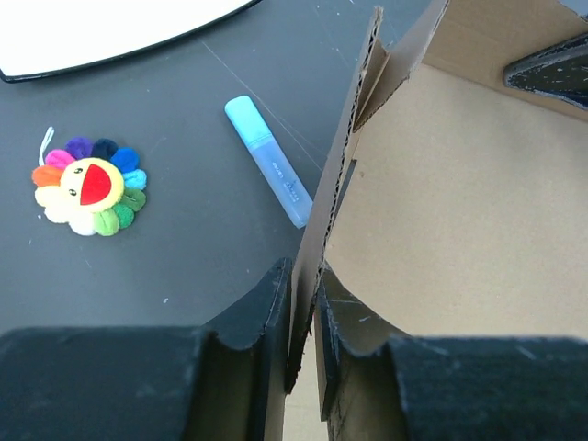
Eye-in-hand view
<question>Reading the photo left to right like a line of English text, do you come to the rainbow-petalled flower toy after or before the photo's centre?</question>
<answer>before</answer>
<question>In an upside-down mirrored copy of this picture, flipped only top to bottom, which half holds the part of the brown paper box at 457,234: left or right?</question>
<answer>right</answer>
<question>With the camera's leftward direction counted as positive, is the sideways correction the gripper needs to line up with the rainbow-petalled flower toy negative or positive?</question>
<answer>positive</answer>
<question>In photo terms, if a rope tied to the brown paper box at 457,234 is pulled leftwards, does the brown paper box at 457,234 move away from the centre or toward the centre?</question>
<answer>toward the centre</answer>
